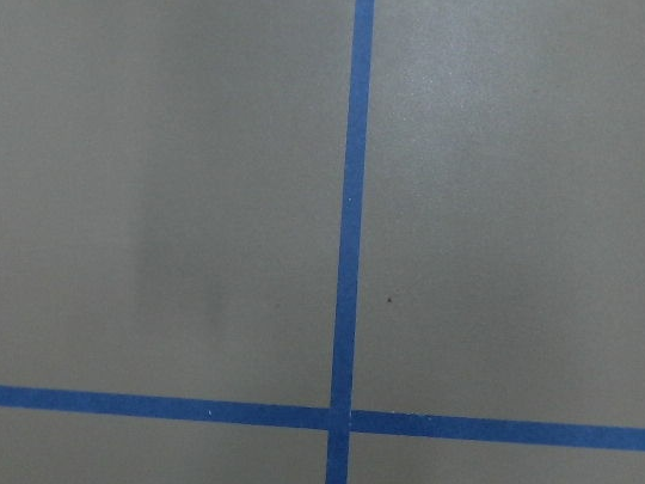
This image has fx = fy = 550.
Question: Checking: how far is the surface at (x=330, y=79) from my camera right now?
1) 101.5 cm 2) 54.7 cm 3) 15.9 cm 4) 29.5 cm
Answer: 4

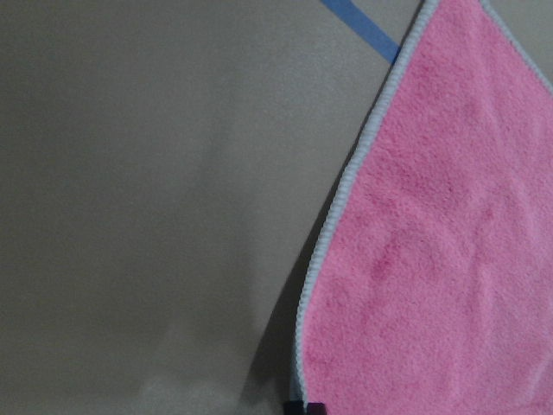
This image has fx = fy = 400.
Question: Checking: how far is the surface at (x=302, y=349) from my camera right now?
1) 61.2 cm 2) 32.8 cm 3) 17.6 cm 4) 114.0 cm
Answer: 3

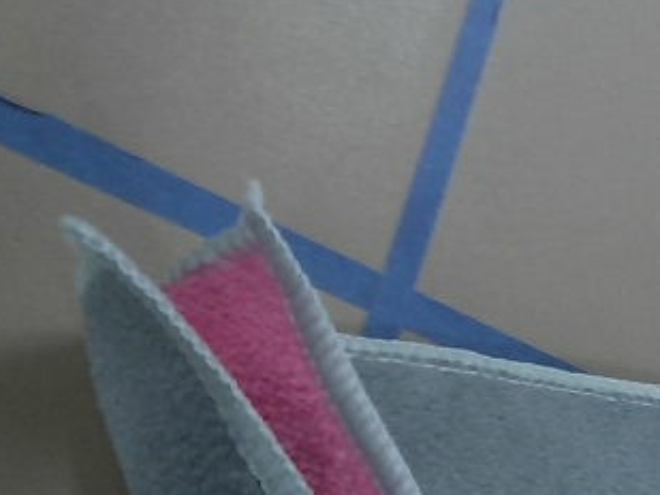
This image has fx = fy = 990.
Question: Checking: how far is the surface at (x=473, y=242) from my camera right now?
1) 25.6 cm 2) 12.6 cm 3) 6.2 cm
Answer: 1

